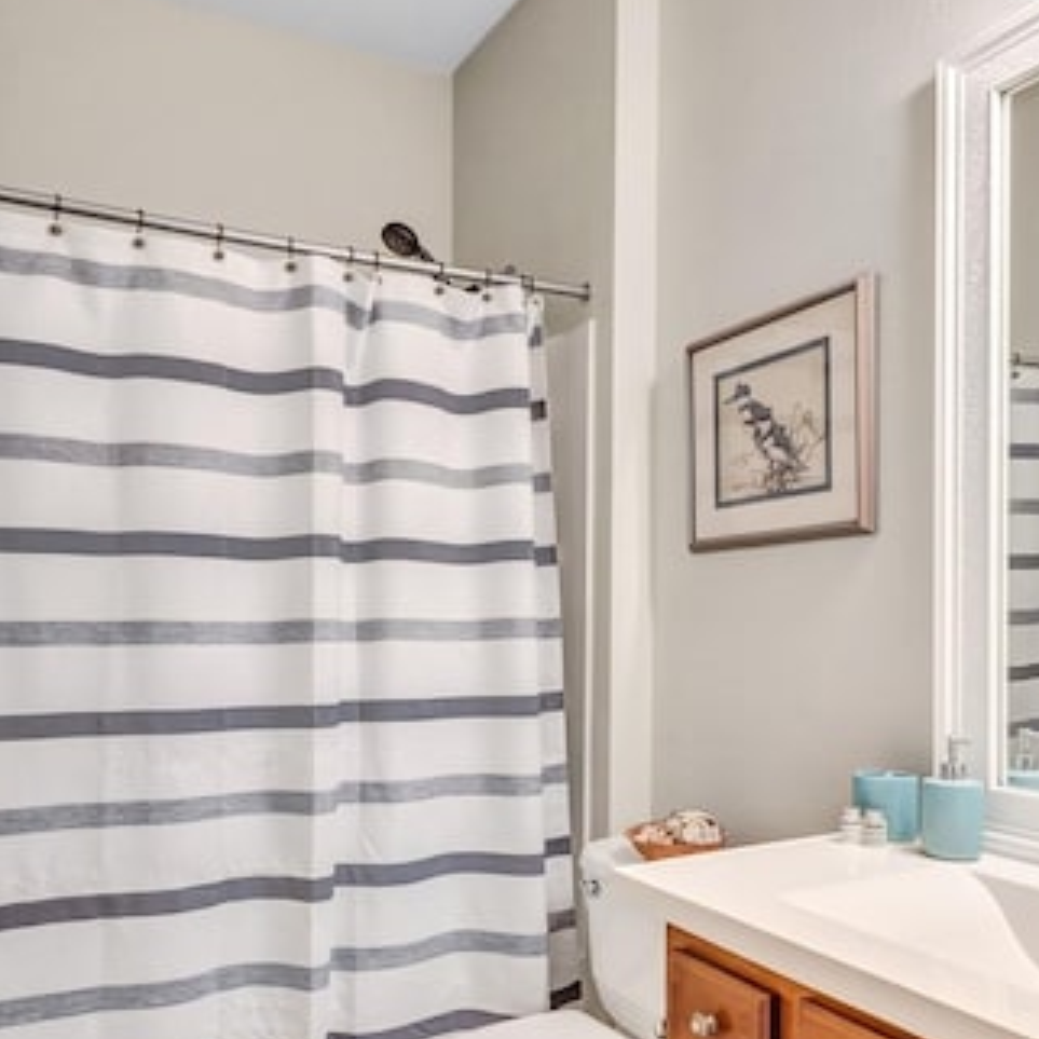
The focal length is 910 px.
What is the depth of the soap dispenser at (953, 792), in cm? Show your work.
Edges: (952, 737), (952, 861)
Physical span ~ 15.8 cm
Span in pixels = 861 - 737 = 124 px
Depth = focal length * physical span / span in pixels = 910 * 15.8 / 124 = 116.0 cm
